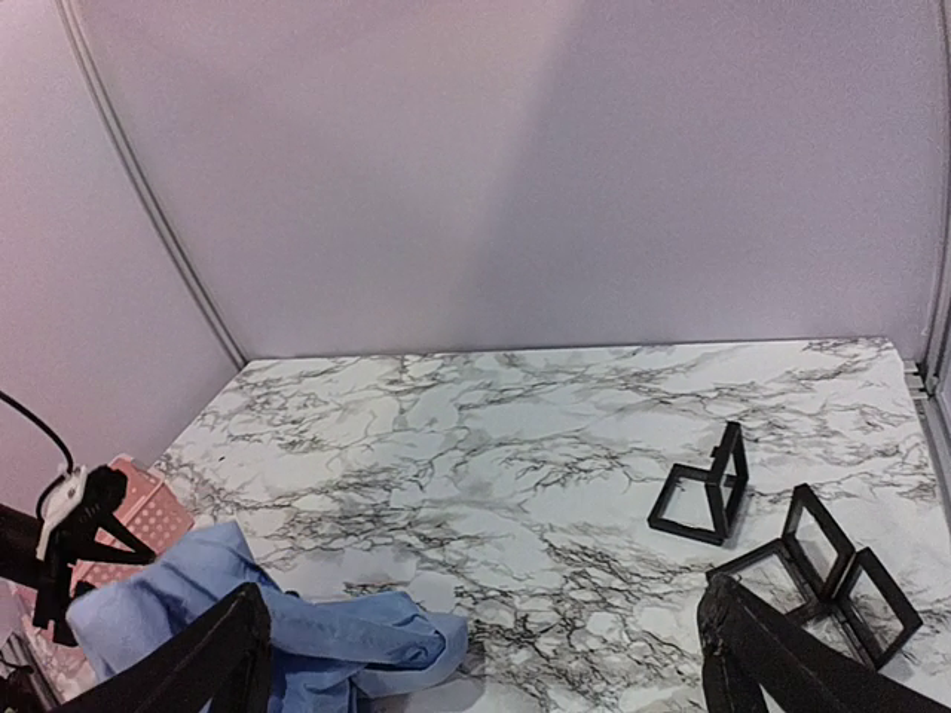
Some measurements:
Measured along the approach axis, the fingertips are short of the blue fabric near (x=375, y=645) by 112 millimeters.
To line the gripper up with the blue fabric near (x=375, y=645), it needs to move 64 millimeters left.
